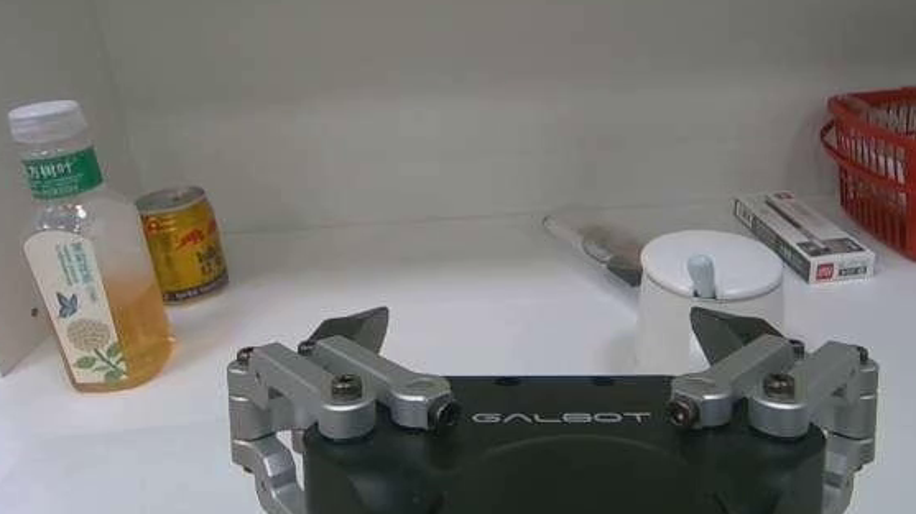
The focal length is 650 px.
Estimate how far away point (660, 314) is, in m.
0.385
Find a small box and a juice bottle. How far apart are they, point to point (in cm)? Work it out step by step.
Small box: pixel (803, 238), depth ≈ 57.1 cm
Juice bottle: pixel (76, 263), depth ≈ 42.4 cm
Offset across the image ≈ 54.6 cm
Depth offset = 57.1 - 42.4 = 14.7 cm
Distance = √(offset across the image² + depth offset²) = √(54.6² + 14.7²) = 56.5 cm
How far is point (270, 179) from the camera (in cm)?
69.3
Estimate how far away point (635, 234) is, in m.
0.652
